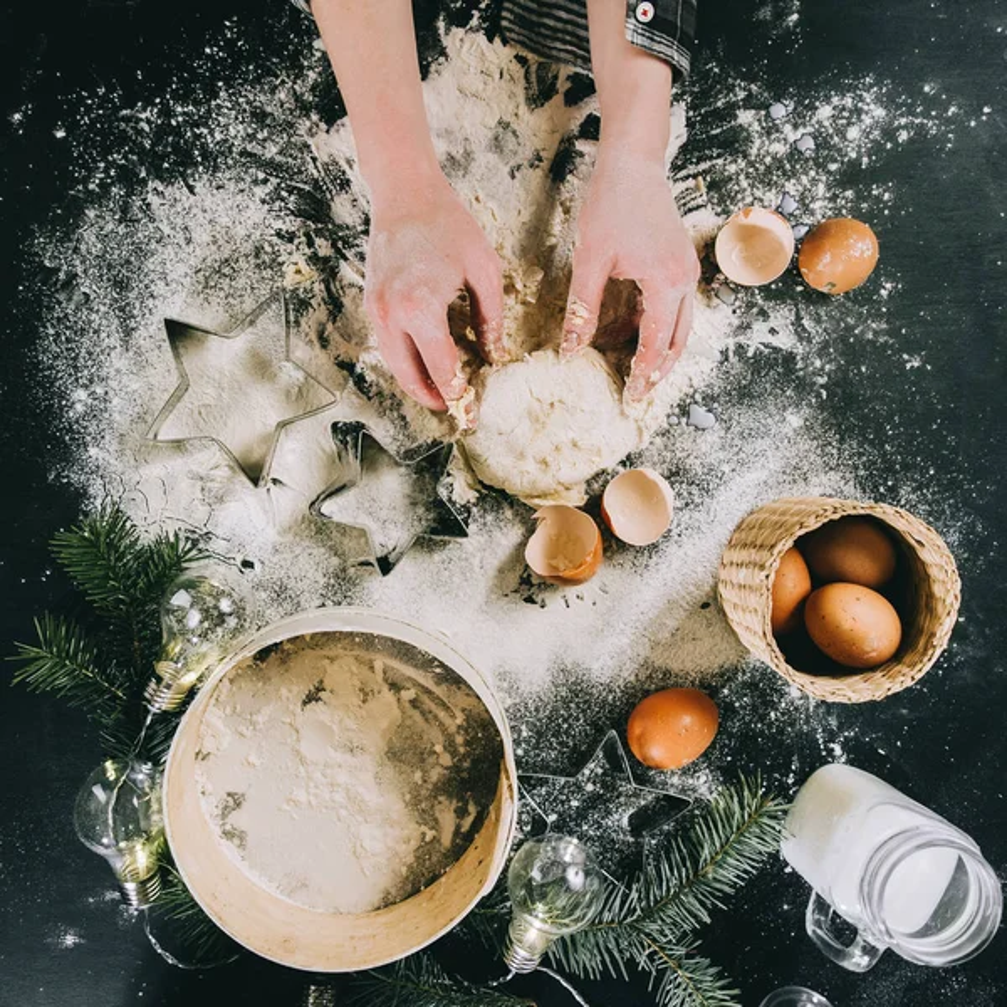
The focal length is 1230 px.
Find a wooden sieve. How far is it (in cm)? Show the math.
Position in the image: (306, 923)
Endpoints: (259, 954), (447, 641)
Size in the image = √((447 − 259)² + (954 − 641)²) = 365 px
Actual size ≈ 20.7 cm
Depth = focal length × actual size ÷ size in the image = 1230 × 20.7 ÷ 365 = 69.8 cm
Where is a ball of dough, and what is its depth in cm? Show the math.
Position in the image: (551, 425)
Endpoints: (472, 464), (621, 391)
Size in the image = √((621 − 472)² + (464 − 391)²) = 166 px
Actual size ≈ 10.3 cm
Depth = focal length × actual size ÷ size in the image = 1230 × 10.3 ÷ 166 = 76.3 cm
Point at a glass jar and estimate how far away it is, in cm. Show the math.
Position in the image: (888, 873)
Endpoints: (794, 801), (984, 947)
Size in the image = √((984 − 794)² + (947 − 801)²) = 240 px
Actual size ≈ 13.8 cm
Depth = focal length × actual size ÷ size in the image = 1230 × 13.8 ÷ 240 = 70.7 cm
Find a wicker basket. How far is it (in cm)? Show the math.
Position in the image: (920, 600)
Endpoints: (722, 558), (954, 625)
Size in the image = √((954 − 722)² + (625 − 558)²) = 241 px
Actual size ≈ 13.2 cm
Depth = focal length × actual size ÷ size in the image = 1230 × 13.2 ÷ 241 = 67.4 cm
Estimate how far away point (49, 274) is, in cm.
79.9
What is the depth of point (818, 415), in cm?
79.6
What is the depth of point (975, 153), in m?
0.80
